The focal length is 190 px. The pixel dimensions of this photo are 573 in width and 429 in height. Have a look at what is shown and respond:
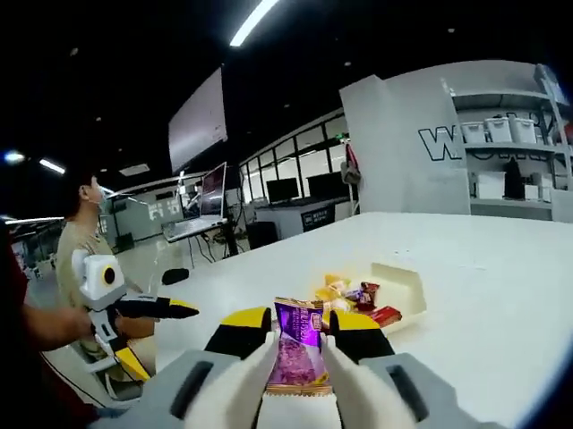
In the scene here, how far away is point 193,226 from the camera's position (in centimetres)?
75.8

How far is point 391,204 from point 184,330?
106.86 inches

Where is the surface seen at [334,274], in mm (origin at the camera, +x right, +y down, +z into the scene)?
(75, 102, 373)

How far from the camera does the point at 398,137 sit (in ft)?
7.154

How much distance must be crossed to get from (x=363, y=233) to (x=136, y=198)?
6331 millimetres

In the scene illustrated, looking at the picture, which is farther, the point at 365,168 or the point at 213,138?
the point at 365,168

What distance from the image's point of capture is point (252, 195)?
5.663 m

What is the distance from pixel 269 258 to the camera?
2.017 ft

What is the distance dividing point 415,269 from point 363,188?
2489 mm

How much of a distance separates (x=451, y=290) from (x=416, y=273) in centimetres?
8.6

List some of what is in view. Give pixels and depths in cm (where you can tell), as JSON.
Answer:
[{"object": "person", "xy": [83, 237]}, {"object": "container", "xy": [398, 290], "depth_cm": 30.0}, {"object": "purple snack packet", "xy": [298, 353], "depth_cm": 10.4}, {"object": "white tabletop", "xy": [474, 277]}]

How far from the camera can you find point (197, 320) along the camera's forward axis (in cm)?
29.8

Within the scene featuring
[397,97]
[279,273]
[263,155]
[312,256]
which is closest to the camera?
[279,273]

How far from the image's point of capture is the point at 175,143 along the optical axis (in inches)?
32.38

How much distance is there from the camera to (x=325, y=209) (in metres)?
2.543

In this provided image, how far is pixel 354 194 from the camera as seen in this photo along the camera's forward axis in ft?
9.230

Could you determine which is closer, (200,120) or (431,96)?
(200,120)

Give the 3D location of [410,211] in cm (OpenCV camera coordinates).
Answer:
(158.7, -19.2, 232.5)
